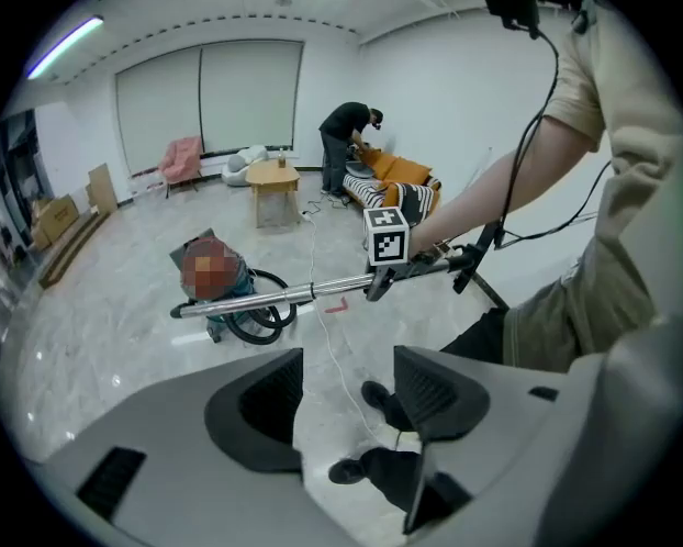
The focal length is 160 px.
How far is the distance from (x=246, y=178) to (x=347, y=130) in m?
1.17

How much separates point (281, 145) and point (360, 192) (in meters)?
2.39

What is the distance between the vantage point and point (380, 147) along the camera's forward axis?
2.03m

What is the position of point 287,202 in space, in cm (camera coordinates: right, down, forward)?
(-67.6, -87.5, 190.6)

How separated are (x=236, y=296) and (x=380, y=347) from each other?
0.79 metres

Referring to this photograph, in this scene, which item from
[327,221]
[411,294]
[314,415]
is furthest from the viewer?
[327,221]

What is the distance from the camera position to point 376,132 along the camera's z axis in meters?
2.00

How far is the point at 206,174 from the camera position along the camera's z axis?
89.54 inches

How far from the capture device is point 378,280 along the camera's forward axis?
0.32 metres

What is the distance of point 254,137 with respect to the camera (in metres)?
2.35

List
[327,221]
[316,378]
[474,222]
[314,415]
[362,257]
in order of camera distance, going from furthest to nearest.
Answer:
1. [327,221]
2. [362,257]
3. [316,378]
4. [314,415]
5. [474,222]

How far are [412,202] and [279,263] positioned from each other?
4.089ft

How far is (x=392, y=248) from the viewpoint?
0.831ft

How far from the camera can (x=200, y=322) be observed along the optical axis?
0.79m

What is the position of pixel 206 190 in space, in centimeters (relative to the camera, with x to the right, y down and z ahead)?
(-217.4, -131.6, 207.4)

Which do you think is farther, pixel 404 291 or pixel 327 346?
pixel 404 291

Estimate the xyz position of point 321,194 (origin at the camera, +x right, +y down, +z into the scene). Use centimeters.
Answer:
(-28.8, -110.1, 217.9)

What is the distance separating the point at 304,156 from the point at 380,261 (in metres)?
3.60

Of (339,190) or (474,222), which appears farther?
(339,190)

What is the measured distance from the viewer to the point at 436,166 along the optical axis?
1406 mm

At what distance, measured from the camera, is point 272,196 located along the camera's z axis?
201.4 cm

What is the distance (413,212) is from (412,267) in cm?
137.5
